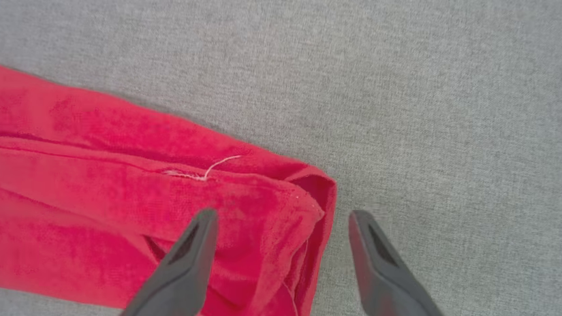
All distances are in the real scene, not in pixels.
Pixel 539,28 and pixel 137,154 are 0.245 metres apart.
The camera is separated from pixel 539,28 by 0.200 metres.
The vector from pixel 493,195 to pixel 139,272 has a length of 0.194 metres.
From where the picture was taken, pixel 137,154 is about 0.176 metres away.
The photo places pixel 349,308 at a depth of 0.180 metres.
